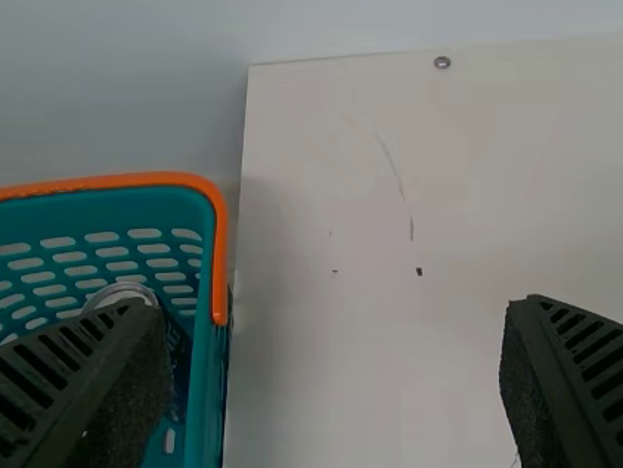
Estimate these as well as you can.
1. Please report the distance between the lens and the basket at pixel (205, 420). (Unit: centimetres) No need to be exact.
29 centimetres.
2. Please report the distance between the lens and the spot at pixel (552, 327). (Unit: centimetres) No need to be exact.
10 centimetres.
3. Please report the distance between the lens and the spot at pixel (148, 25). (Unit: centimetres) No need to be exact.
49 centimetres.
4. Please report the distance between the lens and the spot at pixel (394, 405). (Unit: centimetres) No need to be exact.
34 centimetres.
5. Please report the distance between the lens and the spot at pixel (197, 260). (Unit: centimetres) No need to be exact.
46 centimetres.
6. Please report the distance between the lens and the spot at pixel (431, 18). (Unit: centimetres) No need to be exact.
48 centimetres.
